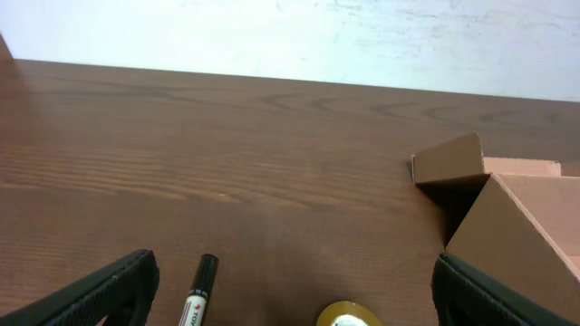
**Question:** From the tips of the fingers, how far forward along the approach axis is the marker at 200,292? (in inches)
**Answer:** 3.6

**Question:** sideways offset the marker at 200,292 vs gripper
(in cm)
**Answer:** left: 7.2

